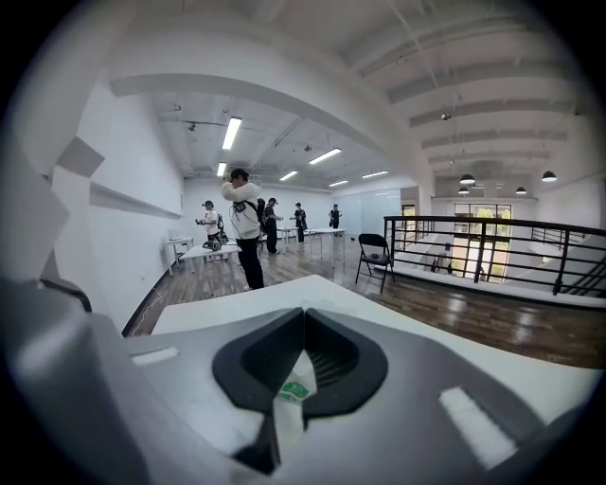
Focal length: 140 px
From this vantage point, how far off is the point at (272, 277)? Answer: approx. 8 ft
I'd like to know which is nearer the camera: the point at (341, 188) or the point at (365, 125). Answer: the point at (365, 125)
What depth would a depth sensor at the camera report for the point at (202, 158)? Answer: approx. 11 ft
